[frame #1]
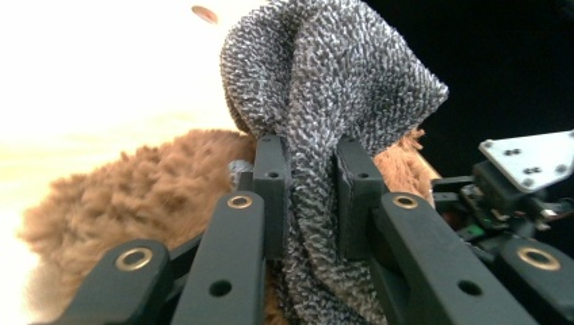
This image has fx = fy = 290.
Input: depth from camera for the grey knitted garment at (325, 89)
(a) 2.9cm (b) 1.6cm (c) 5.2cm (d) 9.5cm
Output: d
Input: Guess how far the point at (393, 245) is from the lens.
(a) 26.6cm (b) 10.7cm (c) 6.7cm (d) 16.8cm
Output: c
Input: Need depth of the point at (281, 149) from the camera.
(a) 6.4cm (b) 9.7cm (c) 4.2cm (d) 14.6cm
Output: b
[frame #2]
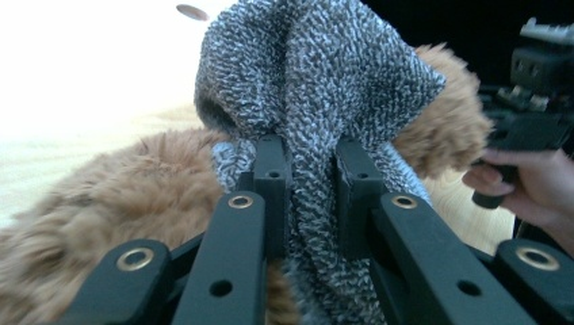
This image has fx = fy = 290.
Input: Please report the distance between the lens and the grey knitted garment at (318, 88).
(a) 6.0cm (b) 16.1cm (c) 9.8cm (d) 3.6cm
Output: c
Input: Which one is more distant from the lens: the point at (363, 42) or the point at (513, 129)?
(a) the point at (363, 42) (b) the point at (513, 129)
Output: b
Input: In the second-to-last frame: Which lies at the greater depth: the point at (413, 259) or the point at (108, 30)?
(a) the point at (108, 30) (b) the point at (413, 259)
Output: a
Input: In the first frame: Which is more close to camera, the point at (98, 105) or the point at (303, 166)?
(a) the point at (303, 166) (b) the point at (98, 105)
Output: a
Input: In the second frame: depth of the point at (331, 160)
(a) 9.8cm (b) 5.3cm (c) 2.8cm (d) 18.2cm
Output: a
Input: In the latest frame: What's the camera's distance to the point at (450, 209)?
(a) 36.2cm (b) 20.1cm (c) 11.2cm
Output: a
